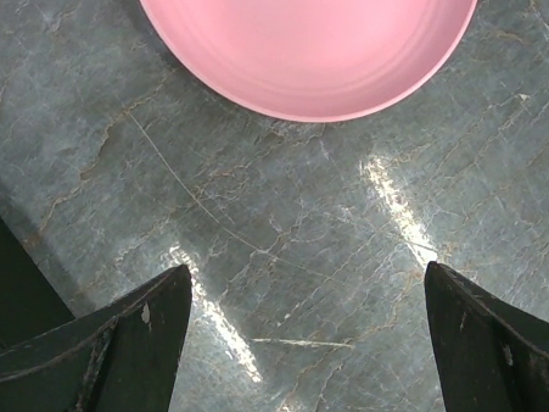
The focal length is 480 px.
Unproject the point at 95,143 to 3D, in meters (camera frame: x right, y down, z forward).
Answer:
(-0.103, -0.036, 0.284)

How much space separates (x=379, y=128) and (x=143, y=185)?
0.488 ft

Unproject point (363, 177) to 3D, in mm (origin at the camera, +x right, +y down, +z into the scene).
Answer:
(57, -18, 302)

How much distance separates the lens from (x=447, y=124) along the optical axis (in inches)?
11.97

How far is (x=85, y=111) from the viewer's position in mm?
282

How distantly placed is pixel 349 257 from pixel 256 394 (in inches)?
4.23

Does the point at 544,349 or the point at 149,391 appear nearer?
the point at 544,349

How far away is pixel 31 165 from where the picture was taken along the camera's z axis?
282mm

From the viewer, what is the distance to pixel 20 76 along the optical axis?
0.28 metres

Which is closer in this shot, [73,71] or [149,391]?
[149,391]

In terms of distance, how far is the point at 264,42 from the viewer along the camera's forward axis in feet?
0.92

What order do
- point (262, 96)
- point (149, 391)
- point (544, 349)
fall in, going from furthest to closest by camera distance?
1. point (262, 96)
2. point (149, 391)
3. point (544, 349)

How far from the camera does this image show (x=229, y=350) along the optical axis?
304mm

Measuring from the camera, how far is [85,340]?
0.09 m

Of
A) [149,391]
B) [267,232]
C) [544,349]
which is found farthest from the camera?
[267,232]

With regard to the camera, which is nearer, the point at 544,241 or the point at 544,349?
the point at 544,349

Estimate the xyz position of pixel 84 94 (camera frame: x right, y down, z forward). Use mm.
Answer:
(-107, -63, 281)

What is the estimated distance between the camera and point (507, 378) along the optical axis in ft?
0.27

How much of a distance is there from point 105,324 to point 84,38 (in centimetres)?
22.7

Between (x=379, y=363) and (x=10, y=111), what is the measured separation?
0.27m

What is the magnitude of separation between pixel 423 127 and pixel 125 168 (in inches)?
7.29

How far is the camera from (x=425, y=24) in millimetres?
282

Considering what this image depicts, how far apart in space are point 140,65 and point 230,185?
3.39 inches
